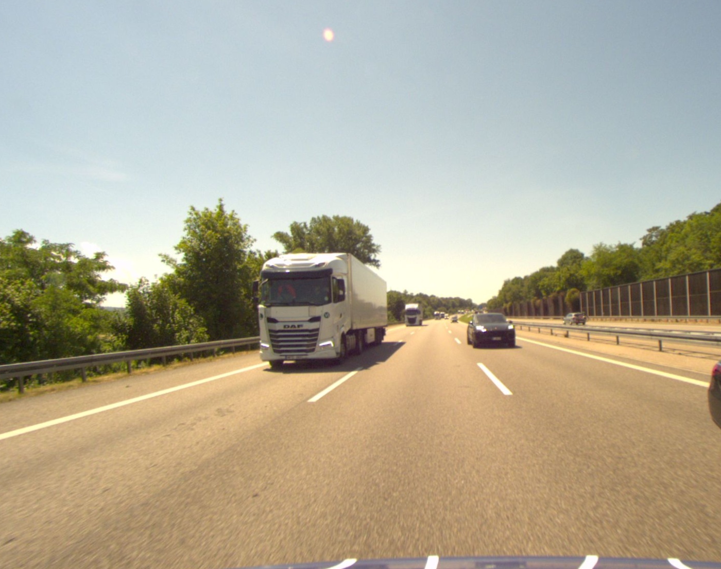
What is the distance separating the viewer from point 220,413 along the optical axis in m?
8.98

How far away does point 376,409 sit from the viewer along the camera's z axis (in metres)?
8.54

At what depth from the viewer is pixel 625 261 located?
229 ft

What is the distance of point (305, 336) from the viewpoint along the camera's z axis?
49.3 feet

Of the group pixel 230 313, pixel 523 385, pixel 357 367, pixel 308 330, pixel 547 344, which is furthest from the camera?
pixel 230 313

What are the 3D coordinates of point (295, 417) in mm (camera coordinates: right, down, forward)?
(-1064, 2324, 8243)

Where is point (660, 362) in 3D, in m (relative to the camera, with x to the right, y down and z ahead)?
(3.47, 0.89, 4.87)

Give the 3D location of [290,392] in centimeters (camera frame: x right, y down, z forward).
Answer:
(-152, 254, 1113)

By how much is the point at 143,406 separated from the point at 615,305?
73471mm

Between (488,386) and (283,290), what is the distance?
887 cm

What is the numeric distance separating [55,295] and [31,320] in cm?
113

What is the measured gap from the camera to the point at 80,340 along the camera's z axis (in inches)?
734

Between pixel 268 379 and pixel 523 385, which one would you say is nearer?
pixel 523 385

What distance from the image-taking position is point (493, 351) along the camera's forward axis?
19.0 m

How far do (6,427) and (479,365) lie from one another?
11084 mm

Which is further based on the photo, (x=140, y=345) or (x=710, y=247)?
(x=710, y=247)

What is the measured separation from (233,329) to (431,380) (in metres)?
21.3

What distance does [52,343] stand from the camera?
17.7 meters

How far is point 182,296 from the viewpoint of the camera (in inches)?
1201

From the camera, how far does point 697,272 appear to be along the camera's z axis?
148 ft

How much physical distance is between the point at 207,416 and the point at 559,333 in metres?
28.0

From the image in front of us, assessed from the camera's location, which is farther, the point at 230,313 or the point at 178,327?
the point at 230,313

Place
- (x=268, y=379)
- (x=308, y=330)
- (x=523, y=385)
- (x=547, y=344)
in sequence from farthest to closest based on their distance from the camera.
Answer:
(x=547, y=344)
(x=308, y=330)
(x=268, y=379)
(x=523, y=385)
